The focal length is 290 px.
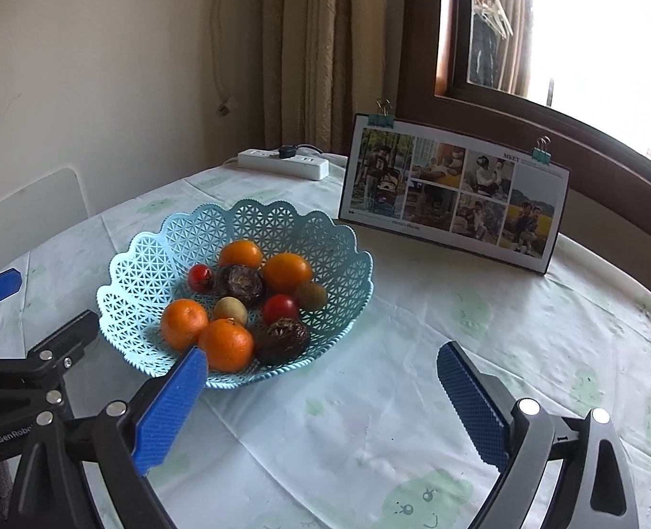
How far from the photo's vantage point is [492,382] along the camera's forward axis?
0.254 ft

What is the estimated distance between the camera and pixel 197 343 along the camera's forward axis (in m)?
0.19

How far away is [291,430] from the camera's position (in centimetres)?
16.6

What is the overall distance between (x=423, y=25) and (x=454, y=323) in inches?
30.61

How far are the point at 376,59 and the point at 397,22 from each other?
0.15 metres

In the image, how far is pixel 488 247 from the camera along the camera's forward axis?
1.082 feet

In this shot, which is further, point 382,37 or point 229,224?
point 382,37

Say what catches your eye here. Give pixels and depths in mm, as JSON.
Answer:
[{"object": "white power strip", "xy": [283, 163], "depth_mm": 514}, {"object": "table", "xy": [421, 378], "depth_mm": 200}, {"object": "light blue lattice basket", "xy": [144, 282], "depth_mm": 229}, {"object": "photo board", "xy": [456, 189], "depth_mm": 326}]

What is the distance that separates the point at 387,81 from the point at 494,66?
123.3 cm

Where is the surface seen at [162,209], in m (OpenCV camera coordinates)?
(-0.253, -0.085, 0.401)

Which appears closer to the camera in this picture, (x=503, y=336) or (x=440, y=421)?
(x=440, y=421)

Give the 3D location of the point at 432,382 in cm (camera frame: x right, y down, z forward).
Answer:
(8.0, 8.8, 19.7)

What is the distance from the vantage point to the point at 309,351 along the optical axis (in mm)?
185

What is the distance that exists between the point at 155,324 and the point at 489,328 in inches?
11.64

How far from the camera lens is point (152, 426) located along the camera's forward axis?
63mm

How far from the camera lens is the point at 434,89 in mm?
650

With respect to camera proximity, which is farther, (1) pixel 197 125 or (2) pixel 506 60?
(2) pixel 506 60

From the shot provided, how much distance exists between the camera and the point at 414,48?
2.029ft
